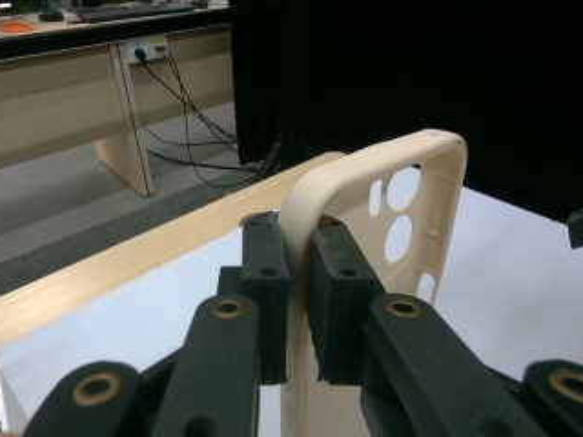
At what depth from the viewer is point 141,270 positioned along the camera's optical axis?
450 millimetres

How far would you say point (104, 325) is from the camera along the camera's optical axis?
1.163 ft

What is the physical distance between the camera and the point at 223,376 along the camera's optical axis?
0.174ft

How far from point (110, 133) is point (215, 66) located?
55.1cm

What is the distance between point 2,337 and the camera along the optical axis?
0.364 meters

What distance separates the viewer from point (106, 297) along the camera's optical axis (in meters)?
0.384

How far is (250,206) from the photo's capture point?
1.861 feet

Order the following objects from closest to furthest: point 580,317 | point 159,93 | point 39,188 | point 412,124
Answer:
point 580,317 → point 412,124 → point 159,93 → point 39,188

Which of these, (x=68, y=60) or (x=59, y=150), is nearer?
(x=68, y=60)

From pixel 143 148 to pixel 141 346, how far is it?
4.994 ft

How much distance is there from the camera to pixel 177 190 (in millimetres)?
1870

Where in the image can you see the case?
[392,199]

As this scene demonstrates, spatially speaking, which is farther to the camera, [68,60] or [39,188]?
[39,188]

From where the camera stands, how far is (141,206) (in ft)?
5.735

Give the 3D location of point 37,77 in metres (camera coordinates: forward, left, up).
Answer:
(1.295, 0.887, 0.495)

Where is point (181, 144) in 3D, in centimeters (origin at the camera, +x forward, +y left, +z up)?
(228.1, 65.2, 43.6)

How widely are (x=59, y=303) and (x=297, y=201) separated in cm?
40.7

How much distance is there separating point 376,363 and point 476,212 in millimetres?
503
